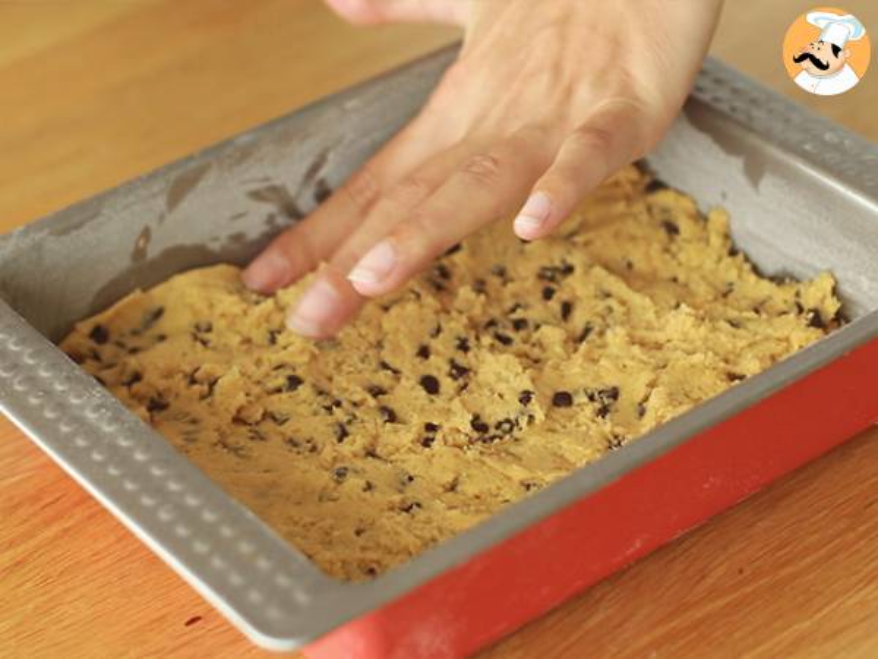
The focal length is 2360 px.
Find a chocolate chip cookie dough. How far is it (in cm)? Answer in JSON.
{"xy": [454, 372], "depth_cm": 68.9}
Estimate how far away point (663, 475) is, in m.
0.60
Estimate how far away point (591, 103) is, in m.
0.73
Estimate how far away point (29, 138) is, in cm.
80.7
